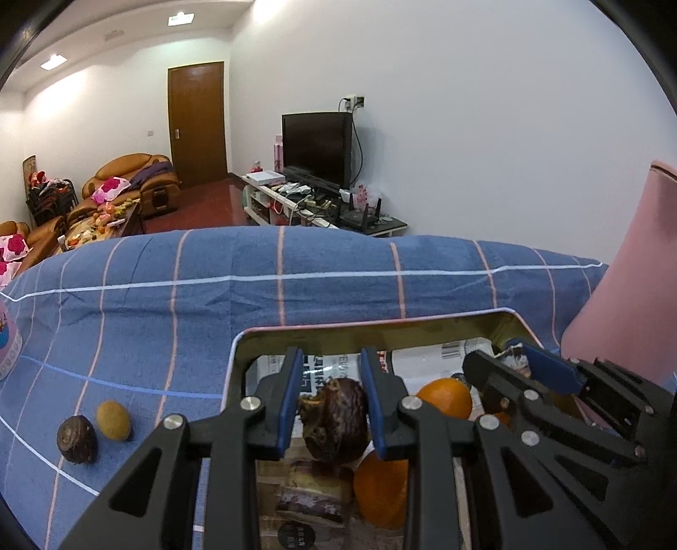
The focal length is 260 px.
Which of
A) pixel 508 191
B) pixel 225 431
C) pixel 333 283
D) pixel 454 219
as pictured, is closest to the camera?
pixel 225 431

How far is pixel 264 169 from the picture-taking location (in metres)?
2.600

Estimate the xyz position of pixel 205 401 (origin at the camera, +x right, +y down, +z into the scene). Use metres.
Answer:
(-0.085, 0.076, 0.150)

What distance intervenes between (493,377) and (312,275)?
0.138m

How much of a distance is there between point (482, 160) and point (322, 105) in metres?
1.216

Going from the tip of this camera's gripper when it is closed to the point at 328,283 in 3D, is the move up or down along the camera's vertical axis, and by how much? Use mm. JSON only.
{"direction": "up", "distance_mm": 39}

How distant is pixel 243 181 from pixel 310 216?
289.2 cm

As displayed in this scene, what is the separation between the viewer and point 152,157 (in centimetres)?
260.7

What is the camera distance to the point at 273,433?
6.9 cm

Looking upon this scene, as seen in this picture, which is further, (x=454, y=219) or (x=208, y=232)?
(x=454, y=219)

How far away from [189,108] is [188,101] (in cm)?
12.5

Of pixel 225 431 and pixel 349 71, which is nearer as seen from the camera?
pixel 225 431

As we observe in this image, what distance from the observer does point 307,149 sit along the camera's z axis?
1.523 metres

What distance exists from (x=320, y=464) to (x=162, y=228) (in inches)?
114.91

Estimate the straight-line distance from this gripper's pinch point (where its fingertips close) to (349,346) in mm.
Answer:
39

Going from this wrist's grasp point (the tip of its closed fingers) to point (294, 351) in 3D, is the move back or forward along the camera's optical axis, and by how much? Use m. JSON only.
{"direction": "back", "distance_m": 0.020}

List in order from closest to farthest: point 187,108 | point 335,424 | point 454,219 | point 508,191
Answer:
point 335,424 < point 508,191 < point 454,219 < point 187,108

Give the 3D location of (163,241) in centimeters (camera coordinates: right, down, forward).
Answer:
(-15.3, -4.4, 19.8)

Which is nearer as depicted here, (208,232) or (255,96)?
(208,232)

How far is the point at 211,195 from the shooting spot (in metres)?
3.124

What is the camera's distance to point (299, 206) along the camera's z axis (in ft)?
4.562

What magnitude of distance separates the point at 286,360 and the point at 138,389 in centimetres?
14.1

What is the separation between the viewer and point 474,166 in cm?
84.9

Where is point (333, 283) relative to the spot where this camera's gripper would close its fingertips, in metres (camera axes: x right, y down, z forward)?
(0.002, -0.039, 0.060)

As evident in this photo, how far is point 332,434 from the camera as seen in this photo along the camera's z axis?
88 millimetres

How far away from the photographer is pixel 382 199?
135.5 centimetres

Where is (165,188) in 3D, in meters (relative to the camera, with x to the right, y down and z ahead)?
(-1.937, -1.184, 2.412)
